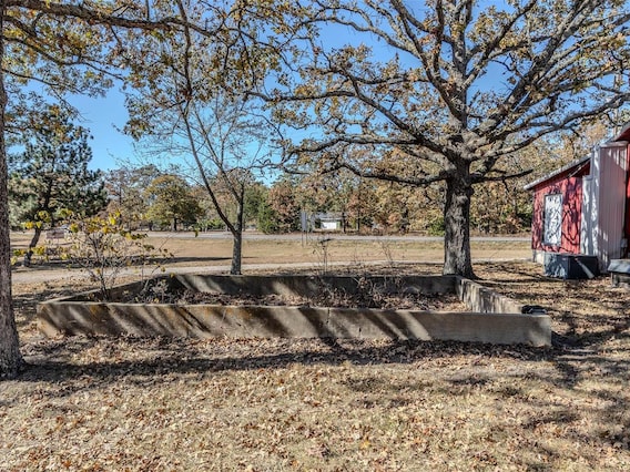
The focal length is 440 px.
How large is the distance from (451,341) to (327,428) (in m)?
2.57

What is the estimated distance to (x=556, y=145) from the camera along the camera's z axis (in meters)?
16.8

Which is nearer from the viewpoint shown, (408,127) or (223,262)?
(408,127)

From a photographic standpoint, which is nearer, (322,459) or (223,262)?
(322,459)

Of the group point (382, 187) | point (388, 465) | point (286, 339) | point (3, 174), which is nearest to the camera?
point (388, 465)

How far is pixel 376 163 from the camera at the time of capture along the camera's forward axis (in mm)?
12561

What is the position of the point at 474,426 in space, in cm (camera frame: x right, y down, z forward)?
(118, 141, 327)

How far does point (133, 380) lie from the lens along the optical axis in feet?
13.8

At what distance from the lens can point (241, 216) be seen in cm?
1216

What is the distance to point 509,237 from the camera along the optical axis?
114 feet

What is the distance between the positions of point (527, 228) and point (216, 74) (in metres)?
38.0

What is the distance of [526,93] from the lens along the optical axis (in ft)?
33.5

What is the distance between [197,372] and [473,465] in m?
2.71

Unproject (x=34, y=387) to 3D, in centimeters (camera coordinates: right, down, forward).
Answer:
(-262, 142, 399)

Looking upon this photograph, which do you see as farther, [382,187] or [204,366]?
[382,187]

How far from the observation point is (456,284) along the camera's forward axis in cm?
861

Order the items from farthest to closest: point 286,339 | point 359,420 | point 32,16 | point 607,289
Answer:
point 607,289
point 32,16
point 286,339
point 359,420

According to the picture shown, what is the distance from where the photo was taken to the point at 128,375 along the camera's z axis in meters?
4.35

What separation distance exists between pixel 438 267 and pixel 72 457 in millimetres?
13521

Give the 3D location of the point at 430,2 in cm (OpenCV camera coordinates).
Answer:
(278, -561, 1056)

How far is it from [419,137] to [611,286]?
18.0ft

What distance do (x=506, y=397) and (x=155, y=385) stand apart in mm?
3170

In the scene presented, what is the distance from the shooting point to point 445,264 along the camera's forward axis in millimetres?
11541
